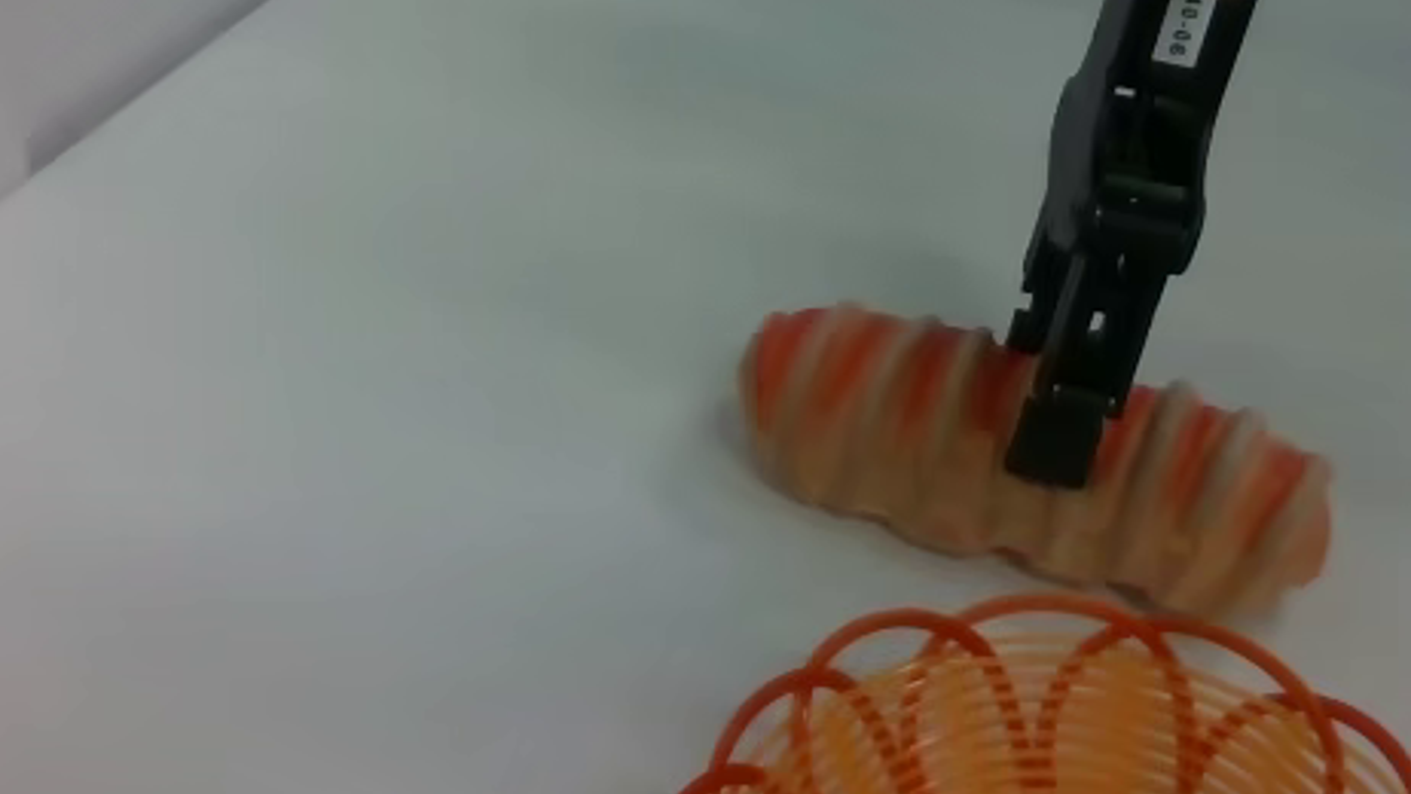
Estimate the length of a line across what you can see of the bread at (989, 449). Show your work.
Real size ≈ 13.9 cm
Edges: (740, 379), (1328, 544)
Apparent size = sqrt((1328 - 740)^2 + (544 - 379)^2) = 611 px
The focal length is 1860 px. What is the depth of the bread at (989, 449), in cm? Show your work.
Distance = focal length * real size / apparent size = 1860 * 13.9 / 611 = 42.3 cm
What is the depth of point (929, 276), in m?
0.545
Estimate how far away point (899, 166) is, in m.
0.599
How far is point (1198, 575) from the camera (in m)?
0.421
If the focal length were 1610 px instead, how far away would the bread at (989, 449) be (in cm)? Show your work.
Distance = focal length * real size / apparent size = 1610 * 13.9 / 611 = 36.6 cm
